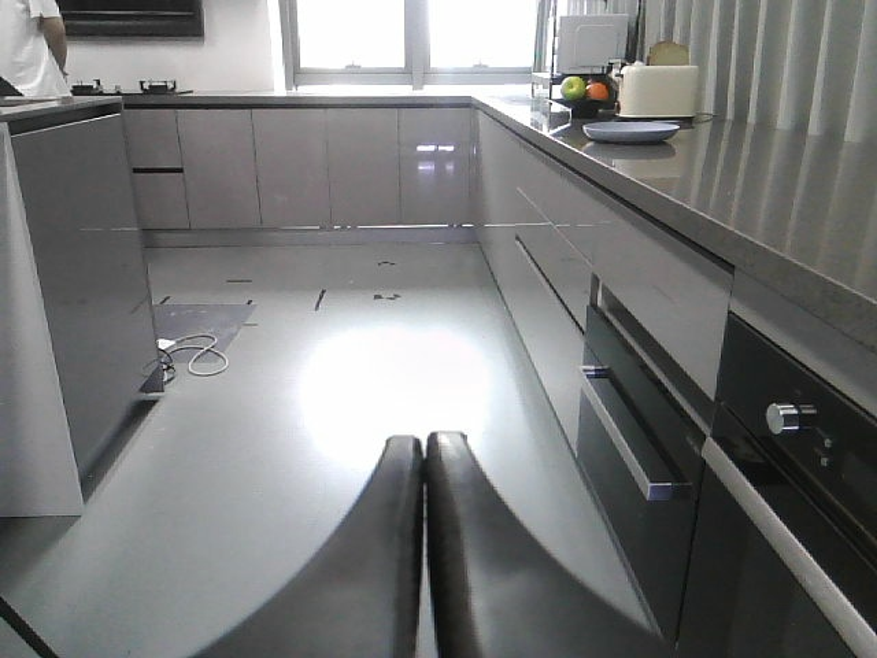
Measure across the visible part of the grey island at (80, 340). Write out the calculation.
Actual size ≈ 98.9 cm
Opposite edges: (80, 99), (80, 512)
Size in the image = 512 - 99 = 413 px
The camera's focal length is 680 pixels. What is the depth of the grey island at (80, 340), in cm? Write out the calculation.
Depth = focal length × actual size / size in the image = 680 × 98.9 / 413 = 162.8 cm
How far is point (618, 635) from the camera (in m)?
0.062
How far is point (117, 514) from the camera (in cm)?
159.9
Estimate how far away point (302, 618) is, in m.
0.066
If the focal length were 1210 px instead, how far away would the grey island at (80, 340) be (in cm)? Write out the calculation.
Depth = focal length × actual size / size in the image = 1210 × 98.9 / 413 = 289.8 cm
